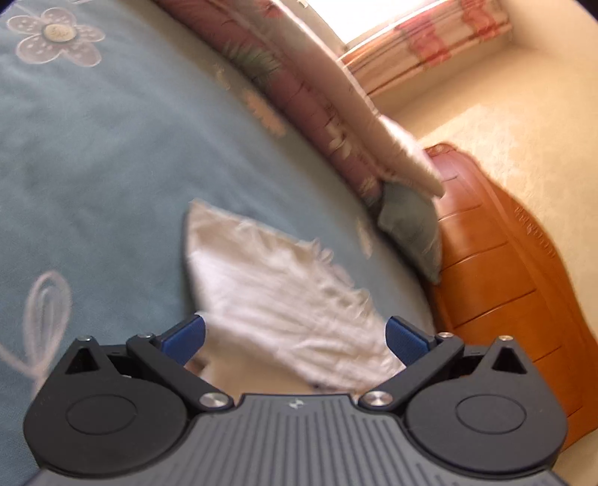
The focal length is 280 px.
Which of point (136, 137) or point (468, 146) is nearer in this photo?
point (136, 137)

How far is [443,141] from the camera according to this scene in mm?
1653

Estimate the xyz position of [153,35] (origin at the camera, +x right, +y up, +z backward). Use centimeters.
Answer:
(-25.8, 39.3, -33.9)

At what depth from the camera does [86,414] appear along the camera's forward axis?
0.144 feet

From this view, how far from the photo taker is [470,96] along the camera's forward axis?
64.31 inches

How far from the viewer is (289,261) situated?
0.351 metres

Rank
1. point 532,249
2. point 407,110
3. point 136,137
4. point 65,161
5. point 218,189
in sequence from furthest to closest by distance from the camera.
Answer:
1. point 407,110
2. point 532,249
3. point 218,189
4. point 136,137
5. point 65,161

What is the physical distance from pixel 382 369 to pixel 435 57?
2486 millimetres

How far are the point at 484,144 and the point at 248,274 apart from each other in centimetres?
181.2

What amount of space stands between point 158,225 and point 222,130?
0.233m

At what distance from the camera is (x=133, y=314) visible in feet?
0.511

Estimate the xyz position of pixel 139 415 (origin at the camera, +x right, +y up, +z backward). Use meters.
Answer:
(-0.037, -0.038, -0.050)

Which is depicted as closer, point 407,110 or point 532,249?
point 532,249

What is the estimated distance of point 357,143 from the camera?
0.826m

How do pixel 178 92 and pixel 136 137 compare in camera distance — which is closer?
pixel 136 137

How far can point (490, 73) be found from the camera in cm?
156.3

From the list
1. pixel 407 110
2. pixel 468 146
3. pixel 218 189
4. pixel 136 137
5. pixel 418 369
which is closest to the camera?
pixel 418 369

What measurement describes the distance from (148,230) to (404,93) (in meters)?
2.539

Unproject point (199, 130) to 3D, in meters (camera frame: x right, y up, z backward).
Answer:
(-0.126, 0.160, -0.325)

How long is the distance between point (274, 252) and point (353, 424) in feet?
0.943

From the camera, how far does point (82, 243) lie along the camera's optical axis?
0.144m

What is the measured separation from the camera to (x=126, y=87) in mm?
237

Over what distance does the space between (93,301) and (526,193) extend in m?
1.659
